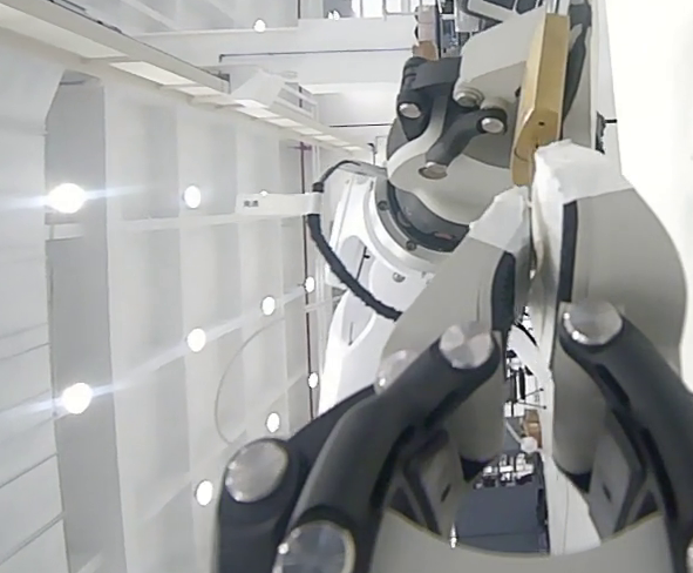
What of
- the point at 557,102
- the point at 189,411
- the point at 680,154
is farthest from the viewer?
the point at 189,411

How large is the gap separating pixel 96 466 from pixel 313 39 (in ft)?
12.05

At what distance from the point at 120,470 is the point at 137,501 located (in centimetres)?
34.2

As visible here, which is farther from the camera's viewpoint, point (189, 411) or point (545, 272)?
point (189, 411)

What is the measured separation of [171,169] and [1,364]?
189.7 cm

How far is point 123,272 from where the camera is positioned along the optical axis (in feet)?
15.37

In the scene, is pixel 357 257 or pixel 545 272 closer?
pixel 545 272

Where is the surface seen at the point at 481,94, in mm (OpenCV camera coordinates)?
(43, -61, 174)

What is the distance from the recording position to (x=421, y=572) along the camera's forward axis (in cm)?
6.6

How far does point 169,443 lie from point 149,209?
1.90 meters

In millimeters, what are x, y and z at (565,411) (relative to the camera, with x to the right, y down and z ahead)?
(35, 21, 89)

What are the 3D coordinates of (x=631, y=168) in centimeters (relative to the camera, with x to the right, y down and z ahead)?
(27.9, -11.1, 50.6)

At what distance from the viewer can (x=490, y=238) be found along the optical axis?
0.10 m

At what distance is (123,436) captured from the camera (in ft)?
15.65

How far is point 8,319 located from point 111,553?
6.347 ft

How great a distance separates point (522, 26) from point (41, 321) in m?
4.35

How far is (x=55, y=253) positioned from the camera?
4.20 metres

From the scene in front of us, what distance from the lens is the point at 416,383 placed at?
0.269ft

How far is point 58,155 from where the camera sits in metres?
4.12

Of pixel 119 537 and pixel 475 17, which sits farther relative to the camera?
pixel 119 537

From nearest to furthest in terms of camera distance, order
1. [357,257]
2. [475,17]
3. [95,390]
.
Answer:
[475,17]
[357,257]
[95,390]

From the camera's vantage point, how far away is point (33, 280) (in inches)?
156.18

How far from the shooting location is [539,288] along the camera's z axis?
11.0 cm
